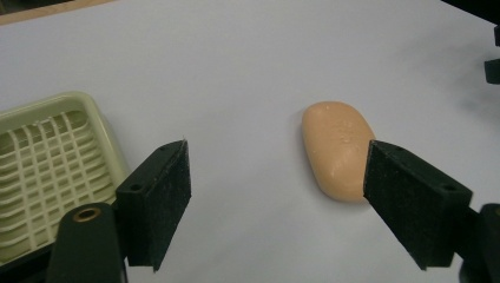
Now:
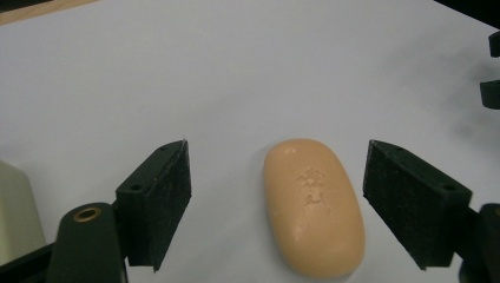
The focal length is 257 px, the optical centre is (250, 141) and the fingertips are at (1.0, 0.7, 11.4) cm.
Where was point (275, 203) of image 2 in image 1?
[313, 144]
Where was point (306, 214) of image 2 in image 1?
[339, 151]
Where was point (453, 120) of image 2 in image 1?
[459, 97]
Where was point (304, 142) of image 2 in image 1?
[334, 104]
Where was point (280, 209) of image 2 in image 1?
[318, 148]
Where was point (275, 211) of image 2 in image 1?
[314, 150]
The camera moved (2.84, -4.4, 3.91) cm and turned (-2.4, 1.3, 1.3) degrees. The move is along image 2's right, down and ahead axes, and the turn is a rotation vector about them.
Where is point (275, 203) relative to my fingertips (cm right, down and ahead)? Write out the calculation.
Same point in image 1: (313, 144)
Lens distortion: small
Corrected for the turn = (313, 144) rotated by (2.4, -1.3, -1.3) degrees = (307, 132)
Disparity in y = 132 − 203 = -71 px
Pixels from centre = 132 − 141 = -9 px
Depth = (focal length × move down − pixels from centre × move ahead) ÷ disparity = (257 × (-4.4) − (-9) × 3.91) ÷ (-71) = (-1130.8 − (-35.19)) ÷ (-71) = -1095.61 ÷ (-71) = 15.4 cm
Right of the camera = (x − centre x) × depth ÷ focal length = (275 − 250) × 15.4 ÷ 257 = 1.5 cm
Down from the camera = (y − centre y) × depth ÷ focal length = (203 − 141) × 15.4 ÷ 257 = 3.7 cm
From the fingertips = (right, down, depth) − fingertips = (1.5, 3.7, 15.4) − (1.0, 0.7, 11.4) = (0.5, 3.0, 4.0) cm
Would the fingertips close on that exact spot? no
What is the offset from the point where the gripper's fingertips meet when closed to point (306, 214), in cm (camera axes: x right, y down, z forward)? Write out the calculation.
Same point in image 1: (339, 151)
Lens distortion: small
Corrected for the turn = (339, 151) rotated by (2.4, -1.3, -1.3) degrees = (333, 138)
Disparity in y = 138 − 214 = -76 px
Pixels from centre = 138 − 141 = -3 px
Depth = (focal length × move down − pixels from centre × move ahead) ÷ disparity = (257 × (-4.4) − (-3) × 3.91) ÷ (-76) = (-1130.8 − (-11.73)) ÷ (-76) = -1119.07 ÷ (-76) = 14.7 cm
Right of the camera = (x − centre x) × depth ÷ focal length = (306 − 250) × 14.7 ÷ 257 = 3.2 cm
Down from the camera = (y − centre y) × depth ÷ focal length = (214 − 141) × 14.7 ÷ 257 = 4.2 cm
From the fingertips = (right, down, depth) − fingertips = (3.2, 4.2, 14.7) − (1.0, 0.7, 11.4) = (2.2, 3.5, 3.3) cm
Would the fingertips close on that exact spot? no
